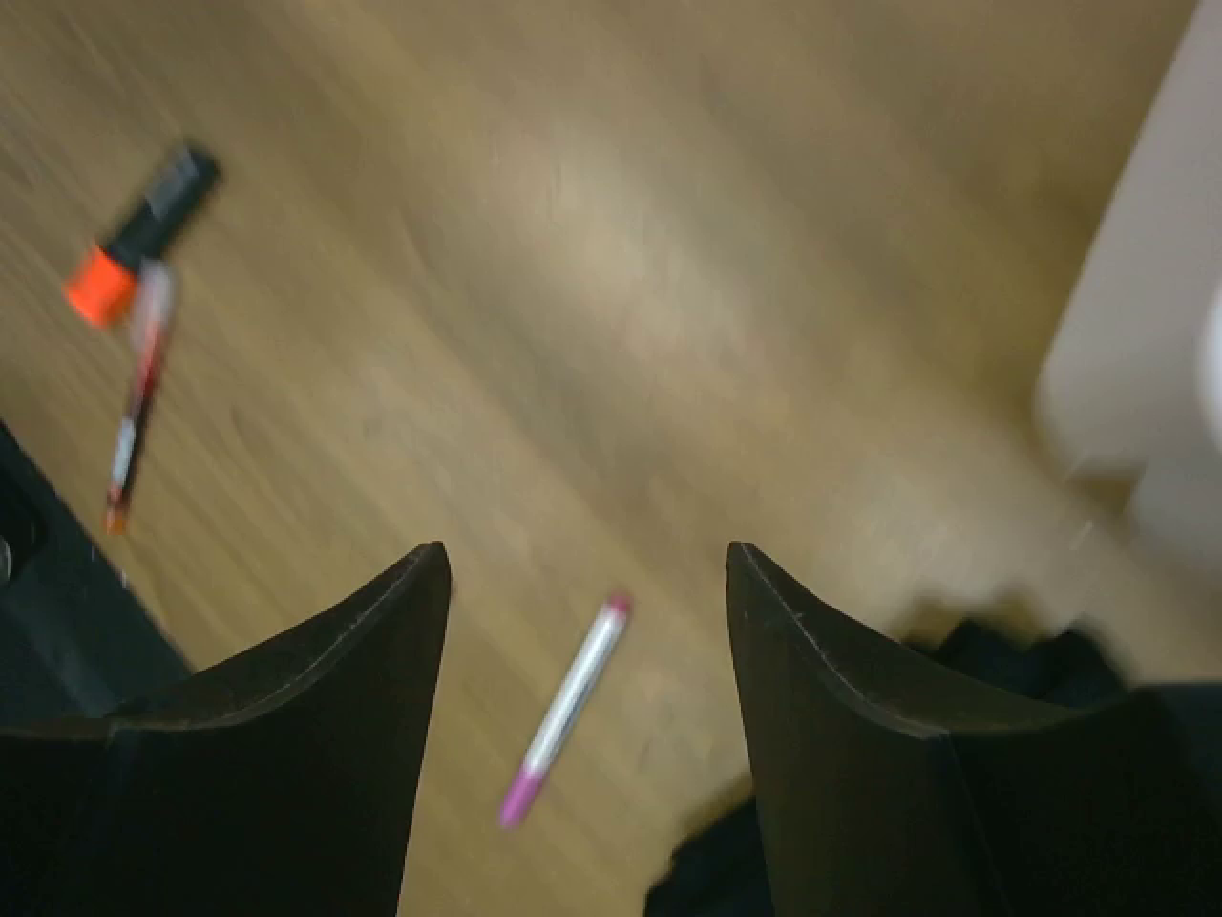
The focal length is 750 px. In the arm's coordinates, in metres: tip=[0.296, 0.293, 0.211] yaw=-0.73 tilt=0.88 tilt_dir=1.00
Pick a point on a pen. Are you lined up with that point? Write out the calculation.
Pen: pixel (613, 616)
Going straight down, the gripper lands at: (687, 501)
Gap right in the image ≈ -0.034 m
Gap up in the image ≈ -0.053 m
Image right, in the arm's axes = (cos(yaw), sin(yaw)) = (cos(-0.73), sin(-0.73)) = (0.745, -0.667)
Image up, in the arm's axes = (-sin(yaw), cos(yaw)) = (0.667, 0.745)
Move = gap right · image right + gap up · image up = -0.034 · (0.745, -0.667) + (-0.053) · (0.667, 0.745) = (-0.061, -0.017) m
New position = tip + move = (0.296, 0.293) + (-0.061, -0.017) = (0.235, 0.276) m
Length of the move = √((-0.061)² + (-0.017)²) = 0.063 m
Lined up (within 0.02 m)? 0.063 ≥ 0.02, so no
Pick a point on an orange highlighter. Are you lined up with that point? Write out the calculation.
Orange highlighter: pixel (100, 291)
Going straight down, the gripper lands at: (687, 501)
Gap right in the image ≈ -0.300 m
Gap up in the image ≈ 0.110 m
Image right, in the arm's axes = (cos(yaw), sin(yaw)) = (cos(-0.73), sin(-0.73)) = (0.745, -0.667)
Image up, in the arm's axes = (-sin(yaw), cos(yaw)) = (0.667, 0.745)
Move = gap right · image right + gap up · image up = -0.300 · (0.745, -0.667) + 0.110 · (0.667, 0.745) = (-0.150, 0.282) m
New position = tip + move = (0.296, 0.293) + (-0.150, 0.282) = (0.146, 0.575) m
Length of the move = √((-0.150)² + 0.282²) = 0.319 m
Lined up (within 0.02 m)? 0.319 ≥ 0.02, so no
